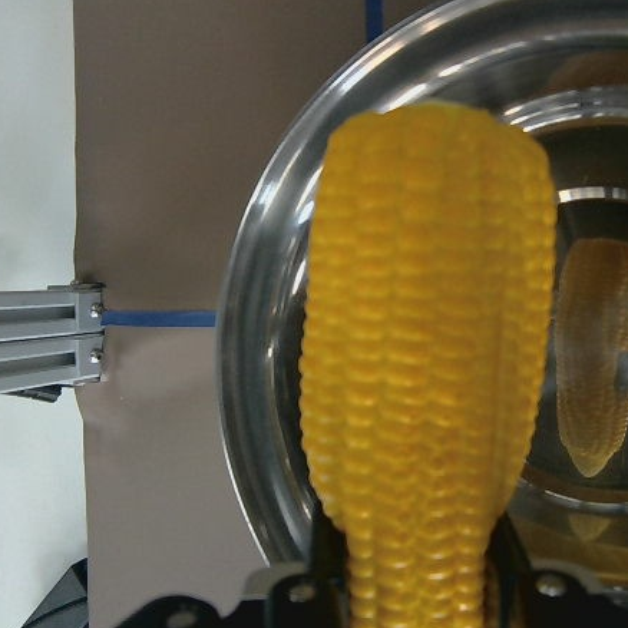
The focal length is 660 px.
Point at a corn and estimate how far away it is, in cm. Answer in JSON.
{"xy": [430, 245], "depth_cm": 13.3}
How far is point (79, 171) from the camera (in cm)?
46.5
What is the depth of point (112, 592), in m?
0.46
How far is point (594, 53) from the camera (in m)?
0.21
